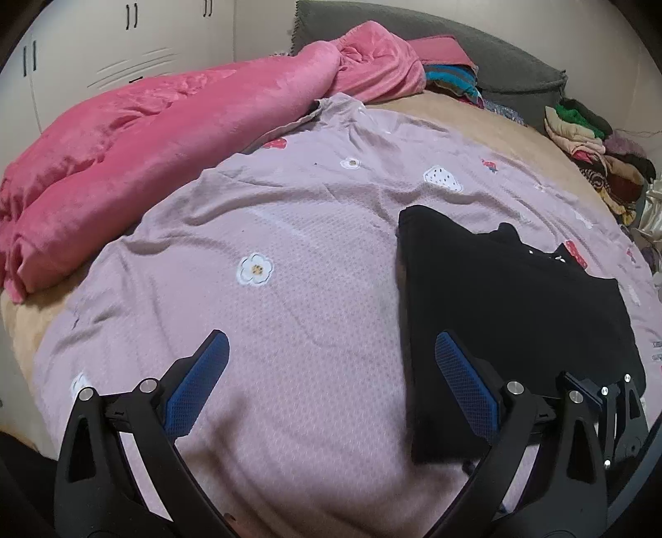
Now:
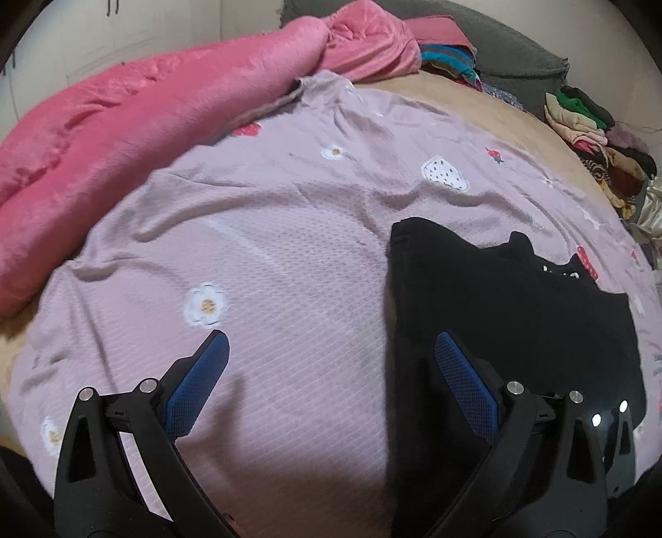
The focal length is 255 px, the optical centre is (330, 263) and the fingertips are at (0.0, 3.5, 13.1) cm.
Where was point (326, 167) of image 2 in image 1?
[345, 174]
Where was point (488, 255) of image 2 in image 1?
[480, 239]
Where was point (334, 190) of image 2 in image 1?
[355, 188]
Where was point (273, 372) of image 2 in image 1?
[311, 316]
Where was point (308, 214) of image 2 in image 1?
[334, 206]
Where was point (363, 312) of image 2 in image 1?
[379, 274]
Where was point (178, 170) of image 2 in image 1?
[225, 170]
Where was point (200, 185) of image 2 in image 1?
[242, 183]
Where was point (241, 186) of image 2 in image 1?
[276, 186]
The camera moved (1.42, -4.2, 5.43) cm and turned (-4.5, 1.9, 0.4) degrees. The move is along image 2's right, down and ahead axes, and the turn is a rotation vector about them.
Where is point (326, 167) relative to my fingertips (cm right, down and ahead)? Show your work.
Same point in image 1: (345, 174)
Lens distortion: small
Corrected for the turn = (345, 174) rotated by (4.5, -1.9, -0.4) degrees = (336, 151)
Disparity in y = 151 - 167 = -16 px
Pixels from centre = 151 - 263 = -112 px
Depth = (focal length * move down - pixels from centre * move ahead) / disparity = (255 * (-4.2) - (-112) * 5.43) / (-16) = (-1071 - (-608.16)) / (-16) = -462.84 / (-16) = 28.9 cm
Right of the camera ~ -0.5 cm
Down from the camera ~ -11.5 cm
From the fingertips = (right, down, depth) - fingertips = (-0.5, -11.5, 28.9) - (0.0, 3.5, 13.1) = (-0.5, -15.0, 15.8) cm
Between the fingers? no
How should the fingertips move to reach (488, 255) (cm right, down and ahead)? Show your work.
Same point in image 1: (480, 239)
Lens distortion: too large to triangulate
Depth ~ 18.5 cm
Right of the camera ~ 13.2 cm
Down from the camera ~ -0.6 cm
From the fingertips = (right, down, depth) - fingertips = (13.2, -0.6, 18.5) - (0.0, 3.5, 13.1) = (13.2, -4.1, 5.4) cm
Between the fingers? no
